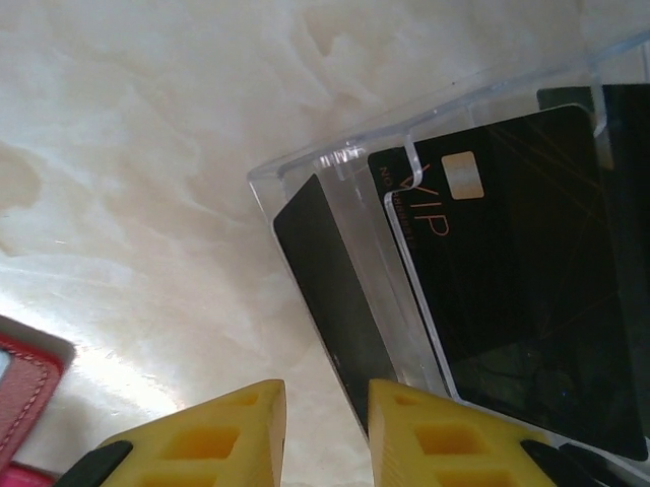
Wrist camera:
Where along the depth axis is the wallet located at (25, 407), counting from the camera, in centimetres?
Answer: 12.2
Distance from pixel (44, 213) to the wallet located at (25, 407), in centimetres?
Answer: 6.1
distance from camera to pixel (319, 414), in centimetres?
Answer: 15.2
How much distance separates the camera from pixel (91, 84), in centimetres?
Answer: 11.0
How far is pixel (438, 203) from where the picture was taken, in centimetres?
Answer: 9.8
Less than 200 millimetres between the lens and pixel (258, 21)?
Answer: Yes.
